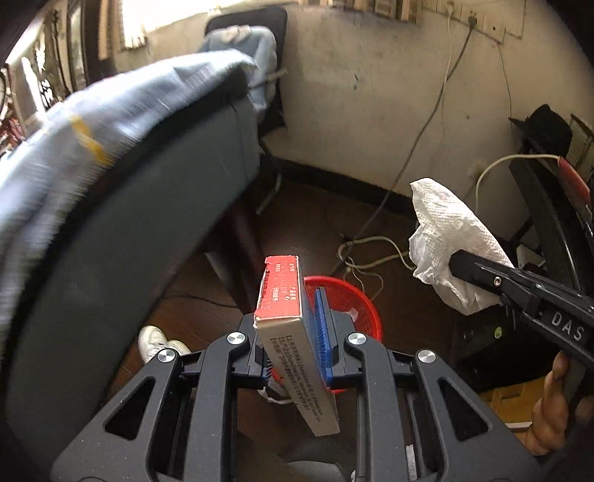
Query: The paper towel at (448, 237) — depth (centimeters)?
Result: Roughly 12.2 cm.
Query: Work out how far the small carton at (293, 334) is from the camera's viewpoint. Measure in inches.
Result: It's about 2.7 in away.
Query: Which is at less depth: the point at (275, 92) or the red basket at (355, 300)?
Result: The red basket at (355, 300) is closer.
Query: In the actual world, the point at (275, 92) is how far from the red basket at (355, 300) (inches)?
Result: It comes to 28.5 in.
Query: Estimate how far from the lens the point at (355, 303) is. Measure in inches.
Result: Depth: 15.6 in.
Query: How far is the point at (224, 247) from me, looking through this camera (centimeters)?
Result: Depth: 28.2 cm.
